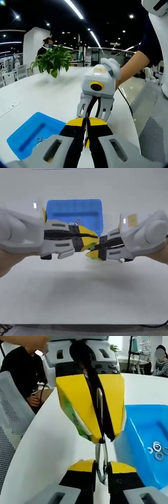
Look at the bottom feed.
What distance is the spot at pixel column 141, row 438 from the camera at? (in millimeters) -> Around 193 mm.
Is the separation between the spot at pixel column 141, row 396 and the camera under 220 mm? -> No
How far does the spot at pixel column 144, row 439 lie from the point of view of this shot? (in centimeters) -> Approximately 18.8 cm.
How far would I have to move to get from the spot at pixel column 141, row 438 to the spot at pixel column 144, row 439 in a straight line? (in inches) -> Around 0.3 in, point to point.
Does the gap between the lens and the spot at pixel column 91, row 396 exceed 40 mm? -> Yes
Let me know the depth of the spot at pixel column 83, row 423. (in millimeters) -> Maybe 60 mm.
